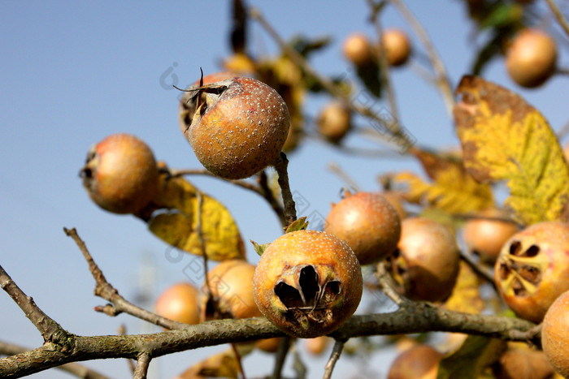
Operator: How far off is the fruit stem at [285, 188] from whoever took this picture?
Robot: 9.9 in
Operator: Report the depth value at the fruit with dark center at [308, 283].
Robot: 9.1 in
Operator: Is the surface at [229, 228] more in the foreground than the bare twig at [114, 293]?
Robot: no
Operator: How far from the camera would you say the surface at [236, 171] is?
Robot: 9.9 in
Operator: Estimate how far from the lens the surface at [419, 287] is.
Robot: 13.2 in
